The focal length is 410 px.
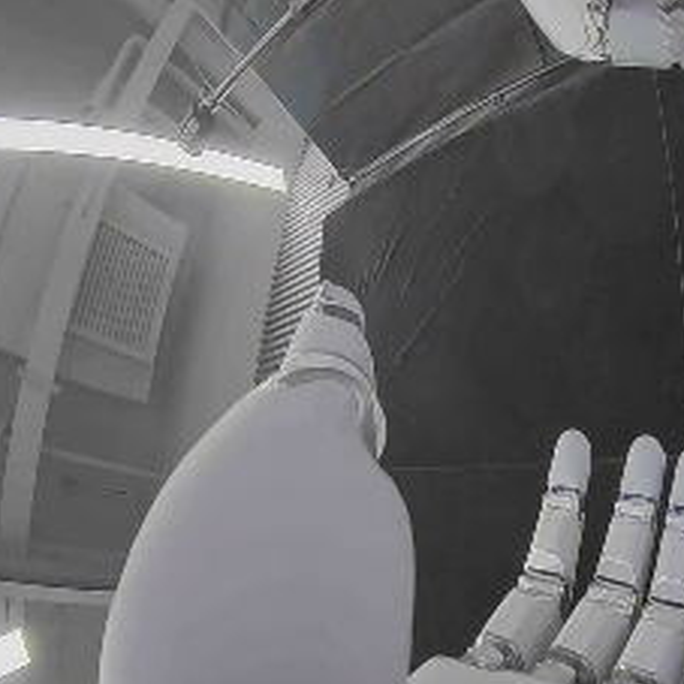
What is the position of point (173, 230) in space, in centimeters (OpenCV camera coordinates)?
(-107.1, -57.5, 254.2)

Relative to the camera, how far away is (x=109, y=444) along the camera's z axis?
89.73 inches

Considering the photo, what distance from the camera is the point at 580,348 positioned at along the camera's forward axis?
0.74 m

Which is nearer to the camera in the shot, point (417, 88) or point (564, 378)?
point (564, 378)

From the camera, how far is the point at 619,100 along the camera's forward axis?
768 mm

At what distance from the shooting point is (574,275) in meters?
0.79

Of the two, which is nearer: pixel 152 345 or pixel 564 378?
pixel 564 378

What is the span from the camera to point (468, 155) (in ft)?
3.67

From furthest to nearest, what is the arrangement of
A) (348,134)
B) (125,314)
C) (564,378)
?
1. (125,314)
2. (348,134)
3. (564,378)

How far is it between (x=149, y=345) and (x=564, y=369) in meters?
2.35

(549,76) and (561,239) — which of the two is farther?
(549,76)

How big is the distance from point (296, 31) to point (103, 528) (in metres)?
2.28

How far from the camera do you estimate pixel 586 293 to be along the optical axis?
75.5cm

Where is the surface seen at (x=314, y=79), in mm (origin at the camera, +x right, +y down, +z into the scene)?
(-119, -727, 1365)

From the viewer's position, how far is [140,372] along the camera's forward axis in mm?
2415

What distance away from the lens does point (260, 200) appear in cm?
278.8

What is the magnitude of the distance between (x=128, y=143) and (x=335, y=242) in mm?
908

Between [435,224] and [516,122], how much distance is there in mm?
328

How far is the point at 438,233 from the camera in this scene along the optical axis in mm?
1145

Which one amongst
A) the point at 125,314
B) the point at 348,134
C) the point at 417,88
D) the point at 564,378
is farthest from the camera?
the point at 125,314

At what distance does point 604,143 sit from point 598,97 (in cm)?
11.8

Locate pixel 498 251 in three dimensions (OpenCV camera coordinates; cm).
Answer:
(38.0, -19.0, 96.5)

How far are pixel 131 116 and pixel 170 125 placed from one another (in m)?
0.37
